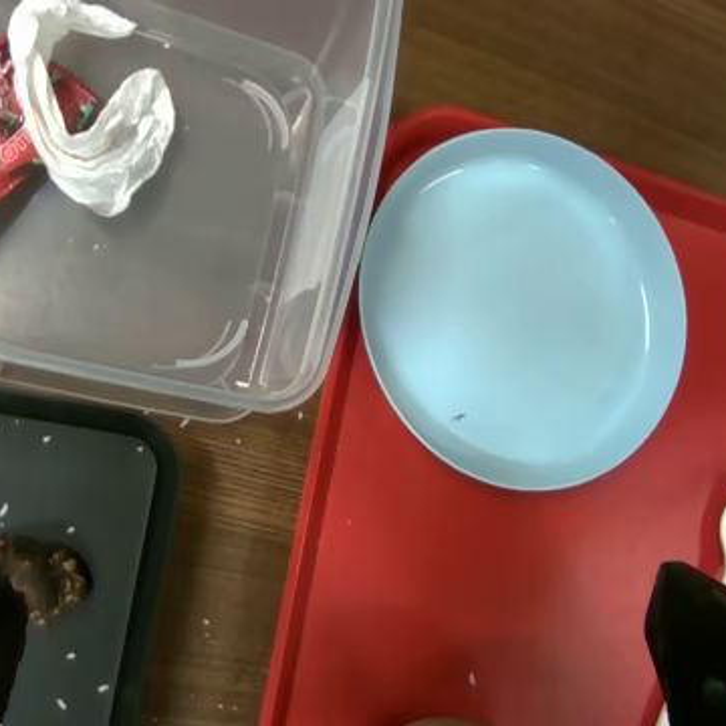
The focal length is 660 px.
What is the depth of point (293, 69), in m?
0.328
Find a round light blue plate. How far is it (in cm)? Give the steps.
Pixel: (525, 291)
Edges: (522, 132), (522, 489)
Span in the image = 489 − 132 = 357 px
Actual span ≈ 18.5 cm
Distance = focal length × actual span / span in the image = 660 × 18.5 / 357 = 34.2 cm
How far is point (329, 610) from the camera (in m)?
0.308
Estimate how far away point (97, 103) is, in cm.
28.8
